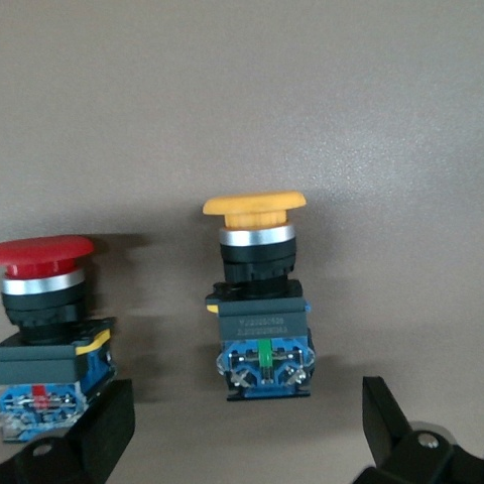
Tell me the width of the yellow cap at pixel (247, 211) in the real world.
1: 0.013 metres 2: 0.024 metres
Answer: 1
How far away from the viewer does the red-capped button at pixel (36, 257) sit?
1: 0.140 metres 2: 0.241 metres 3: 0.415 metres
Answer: 1
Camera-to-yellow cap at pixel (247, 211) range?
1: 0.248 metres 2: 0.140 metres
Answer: 2
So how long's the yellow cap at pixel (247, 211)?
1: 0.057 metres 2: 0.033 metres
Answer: 2
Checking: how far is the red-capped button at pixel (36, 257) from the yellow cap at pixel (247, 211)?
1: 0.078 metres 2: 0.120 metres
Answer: 1
